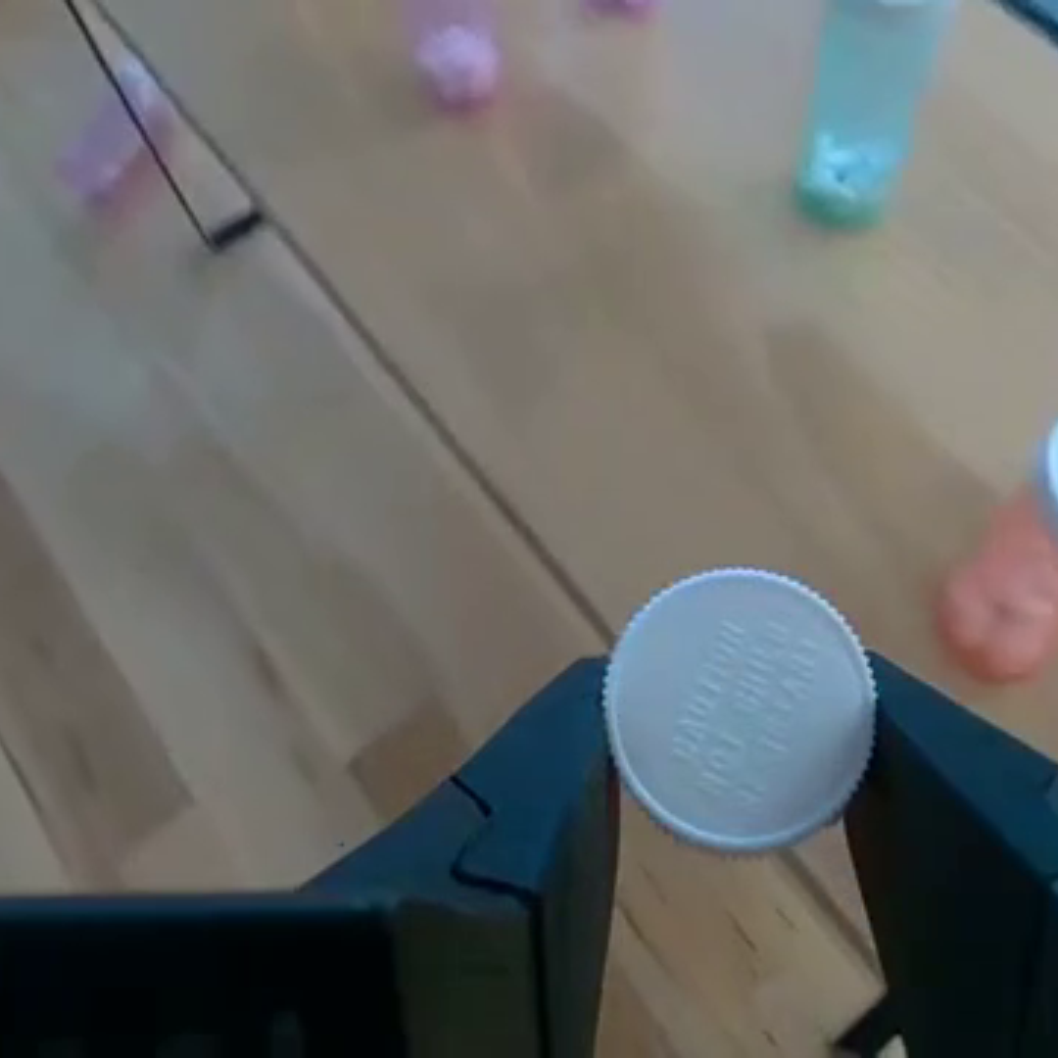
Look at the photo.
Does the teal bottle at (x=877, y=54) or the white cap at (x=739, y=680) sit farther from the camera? The teal bottle
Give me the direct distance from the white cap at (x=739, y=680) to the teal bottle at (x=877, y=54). About 15.0 cm
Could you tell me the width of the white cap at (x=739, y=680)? About 2.5 cm
